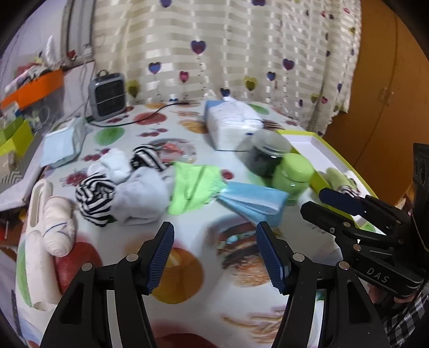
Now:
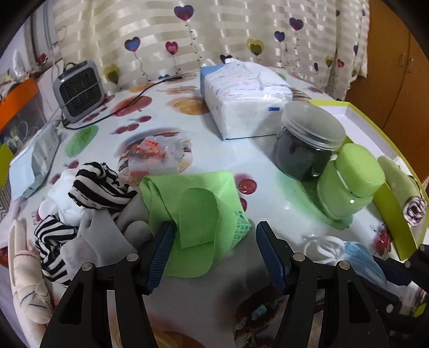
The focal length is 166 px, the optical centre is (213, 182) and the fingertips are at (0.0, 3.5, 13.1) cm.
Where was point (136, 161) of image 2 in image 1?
[164, 153]
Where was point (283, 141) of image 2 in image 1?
[252, 153]
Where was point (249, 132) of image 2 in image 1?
[233, 147]
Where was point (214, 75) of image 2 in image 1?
[215, 109]
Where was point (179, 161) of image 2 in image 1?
[190, 157]
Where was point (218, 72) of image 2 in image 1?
[218, 107]
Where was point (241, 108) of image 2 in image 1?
[229, 132]
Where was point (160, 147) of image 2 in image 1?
[180, 147]
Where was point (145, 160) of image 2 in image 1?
[171, 153]
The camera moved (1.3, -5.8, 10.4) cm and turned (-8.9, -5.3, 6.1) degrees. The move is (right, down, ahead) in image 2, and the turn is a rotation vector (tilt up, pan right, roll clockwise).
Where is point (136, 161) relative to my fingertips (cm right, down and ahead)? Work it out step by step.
In image 1: (164, 153)
Lens distortion: too large to triangulate
Depth ~ 13.7 cm
Right of the camera ~ -7.0 cm
Down from the camera ~ -1.8 cm
Offset = (right, down, depth) - fingertips = (-7.0, -1.8, 13.7) - (0.0, 3.5, 13.1) = (-7.0, -5.3, 0.6) cm
Between the fingers? no
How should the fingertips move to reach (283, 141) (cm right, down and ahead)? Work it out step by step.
In image 1: (252, 153)
Lens distortion: too large to triangulate
Depth ~ 14.8 cm
Right of the camera ~ 6.8 cm
Down from the camera ~ -4.0 cm
Offset = (right, down, depth) - fingertips = (6.8, -4.0, 14.8) - (0.0, 3.5, 13.1) = (6.8, -7.5, 1.7) cm
Between the fingers? no
